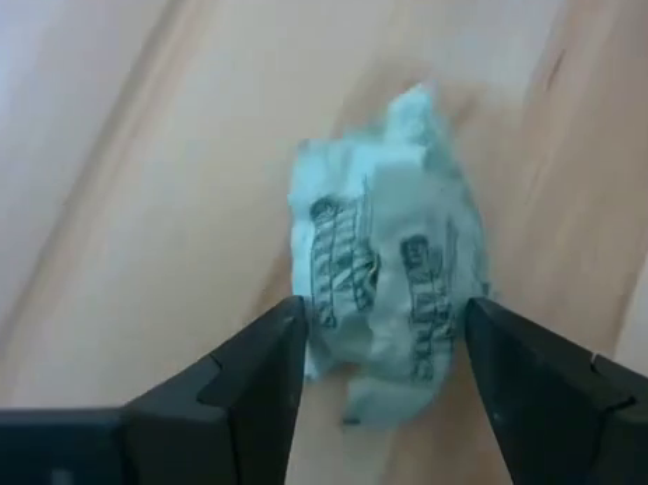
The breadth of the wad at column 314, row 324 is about 4.6 cm.
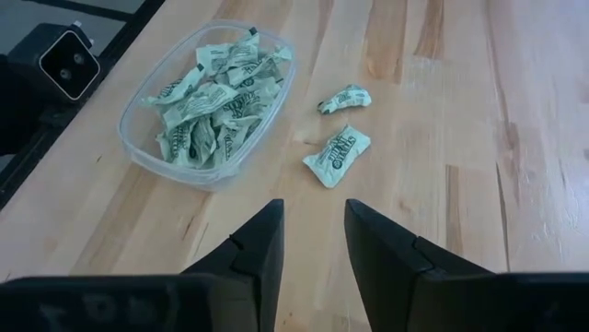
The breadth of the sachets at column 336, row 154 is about 2.8 cm.
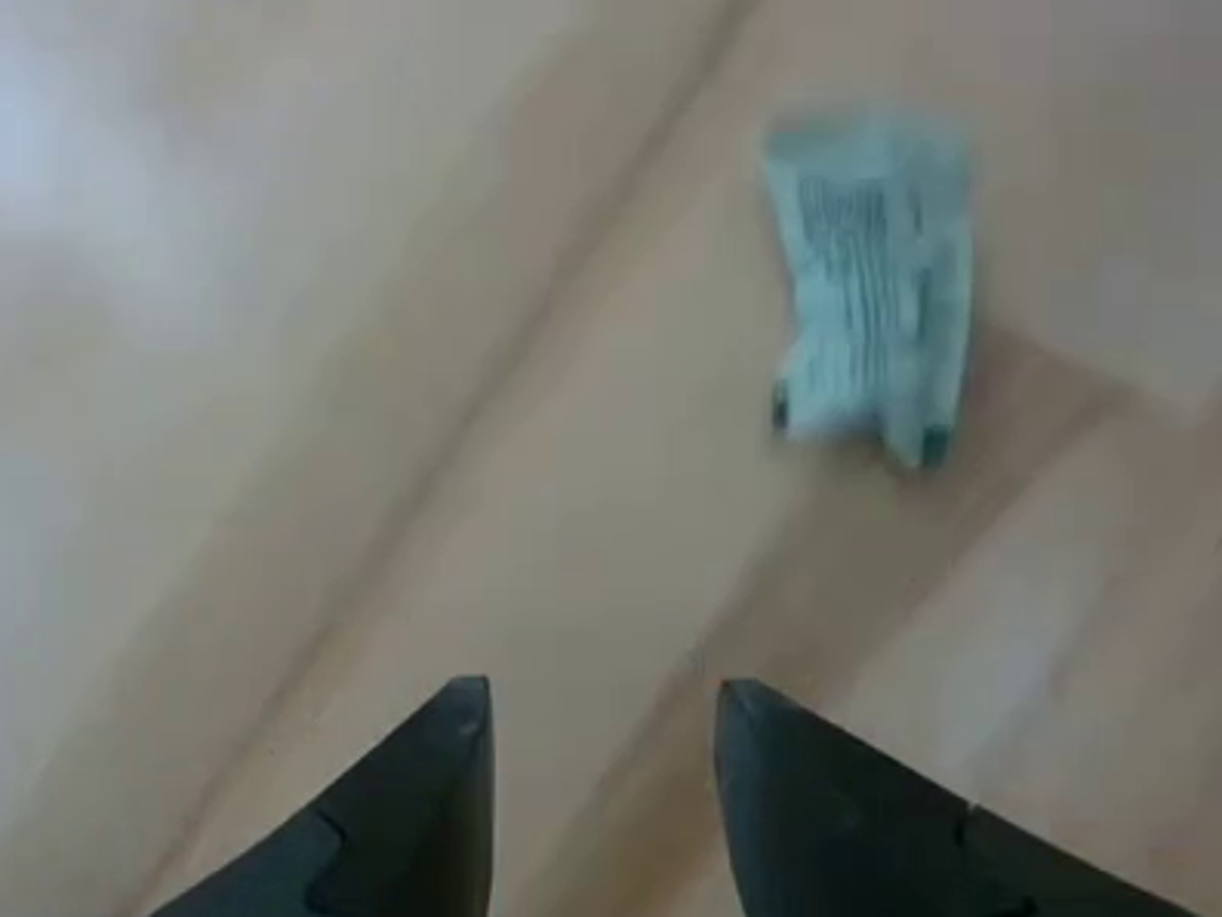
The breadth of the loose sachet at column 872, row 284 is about 2.8 cm.
